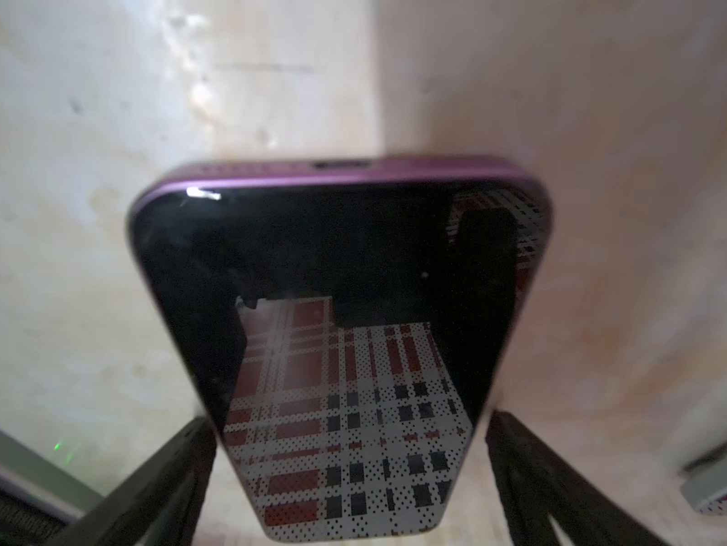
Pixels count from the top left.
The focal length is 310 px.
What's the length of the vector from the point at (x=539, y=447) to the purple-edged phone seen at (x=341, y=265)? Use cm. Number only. 6.8
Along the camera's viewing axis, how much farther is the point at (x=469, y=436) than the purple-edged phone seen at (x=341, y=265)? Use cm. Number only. 4.3
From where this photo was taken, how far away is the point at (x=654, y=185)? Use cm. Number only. 6.1
